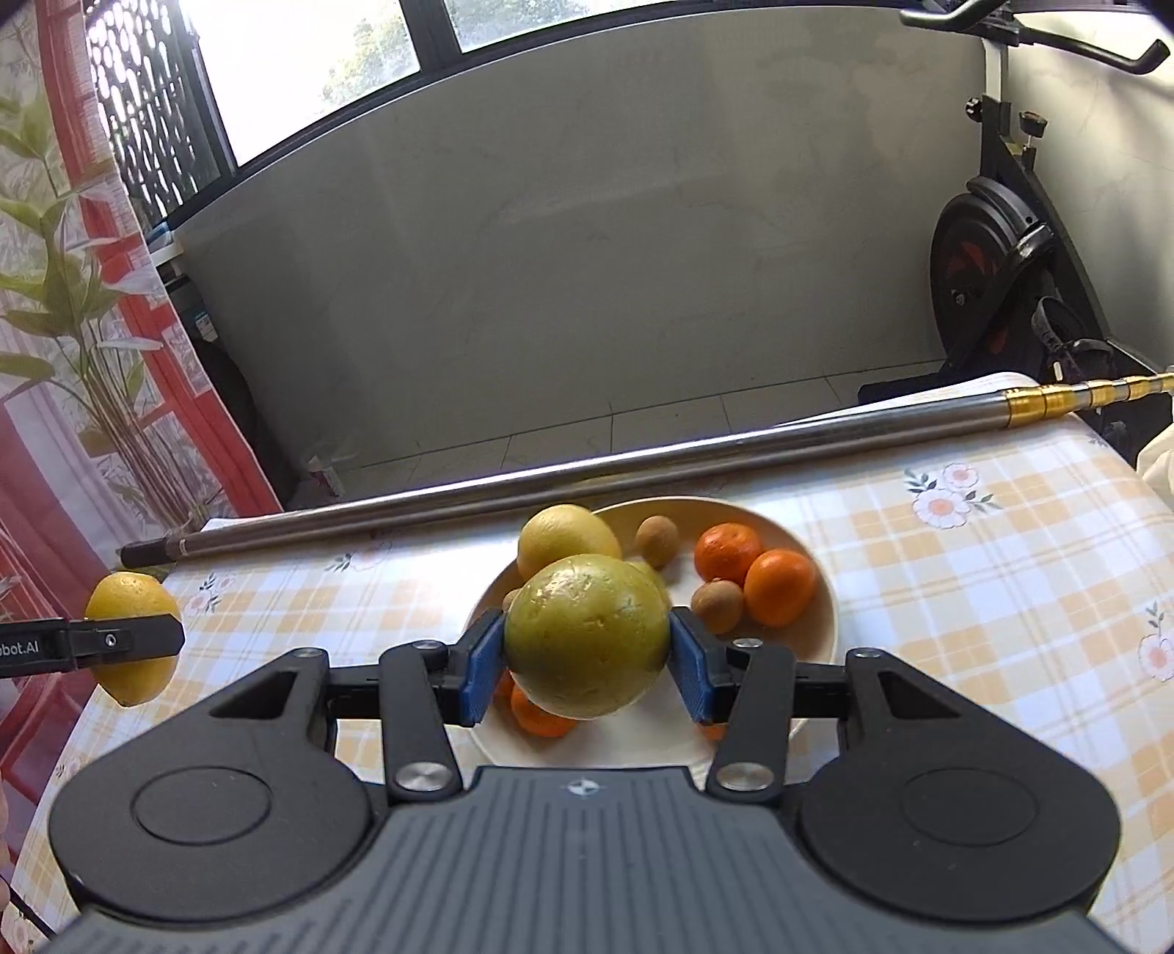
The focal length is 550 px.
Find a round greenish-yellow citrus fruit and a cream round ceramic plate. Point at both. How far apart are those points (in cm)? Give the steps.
Round greenish-yellow citrus fruit: pixel (588, 621), depth ≈ 11.9 cm
Cream round ceramic plate: pixel (654, 730), depth ≈ 23.8 cm
Difference in the image plane ≈ 9.1 cm
Depth difference = 23.8 - 11.9 = 11.9 cm
Straight-line distance = √(difference in the image plane² + depth difference²) = √(9.1² + 11.9²) = 15.0 cm
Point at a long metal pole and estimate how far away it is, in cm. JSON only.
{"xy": [866, 428], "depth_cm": 34.9}
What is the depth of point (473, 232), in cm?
121.4
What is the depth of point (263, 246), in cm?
123.8
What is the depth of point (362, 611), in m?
0.367
